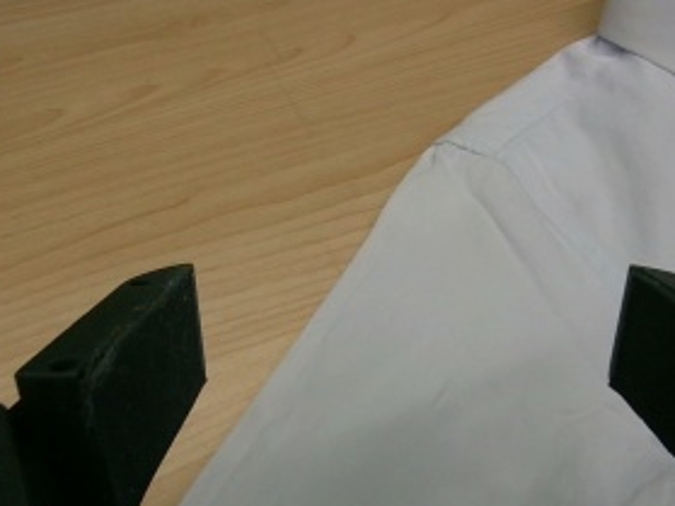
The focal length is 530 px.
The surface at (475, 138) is 0.000 m above the table.
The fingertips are 0.075 m off the table.
